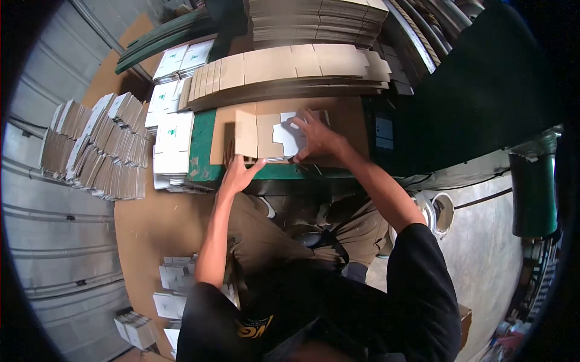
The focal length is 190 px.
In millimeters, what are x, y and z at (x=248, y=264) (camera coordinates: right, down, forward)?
(-127, 282, 559)

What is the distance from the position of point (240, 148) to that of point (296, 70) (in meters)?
0.276

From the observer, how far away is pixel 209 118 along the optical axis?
59.1 centimetres

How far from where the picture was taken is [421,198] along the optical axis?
0.854 meters

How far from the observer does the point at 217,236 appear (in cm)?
41.2

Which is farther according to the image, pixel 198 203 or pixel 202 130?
pixel 198 203

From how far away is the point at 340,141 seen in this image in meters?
0.424

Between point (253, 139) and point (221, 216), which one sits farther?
point (253, 139)

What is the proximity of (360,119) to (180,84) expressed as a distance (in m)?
0.781

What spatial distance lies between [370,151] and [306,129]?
23.8 centimetres

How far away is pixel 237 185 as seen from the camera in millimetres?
465

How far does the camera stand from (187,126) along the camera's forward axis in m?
0.558

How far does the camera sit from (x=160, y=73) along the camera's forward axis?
2.097 ft

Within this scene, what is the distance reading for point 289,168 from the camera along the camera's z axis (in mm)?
551

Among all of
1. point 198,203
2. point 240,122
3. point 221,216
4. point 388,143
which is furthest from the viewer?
point 198,203

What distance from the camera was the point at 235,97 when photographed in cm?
54.7

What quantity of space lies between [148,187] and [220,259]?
1178 mm

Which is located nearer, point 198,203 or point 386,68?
point 386,68

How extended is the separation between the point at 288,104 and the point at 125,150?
124.1 cm

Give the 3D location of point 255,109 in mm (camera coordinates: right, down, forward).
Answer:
(-107, -236, 584)

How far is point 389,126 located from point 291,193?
0.727 m

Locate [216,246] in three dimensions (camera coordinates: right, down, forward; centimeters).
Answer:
(-16.9, 16.1, 39.9)

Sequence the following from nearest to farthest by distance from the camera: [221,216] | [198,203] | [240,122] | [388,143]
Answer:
[221,216]
[240,122]
[388,143]
[198,203]
